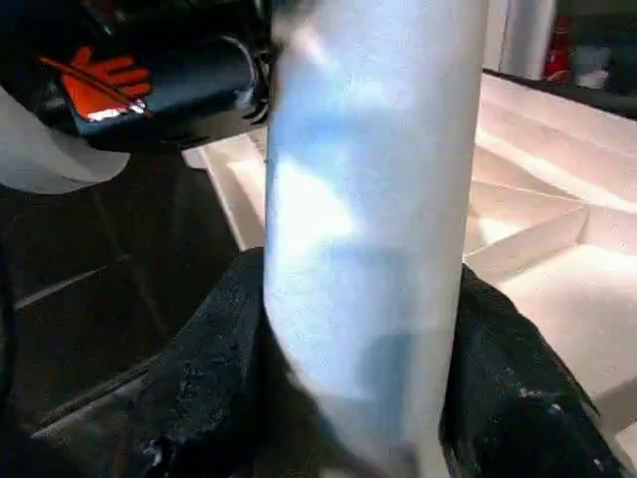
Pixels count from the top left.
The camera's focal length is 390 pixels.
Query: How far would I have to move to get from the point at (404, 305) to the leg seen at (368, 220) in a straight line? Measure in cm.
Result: 1.7 cm
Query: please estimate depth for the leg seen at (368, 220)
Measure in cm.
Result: 6.9 cm
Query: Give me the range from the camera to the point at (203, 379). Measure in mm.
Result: 62 mm
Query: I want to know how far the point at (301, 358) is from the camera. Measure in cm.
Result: 7.4 cm
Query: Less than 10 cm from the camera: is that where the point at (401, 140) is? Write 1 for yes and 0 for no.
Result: 1
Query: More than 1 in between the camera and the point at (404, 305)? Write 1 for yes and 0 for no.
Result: 1
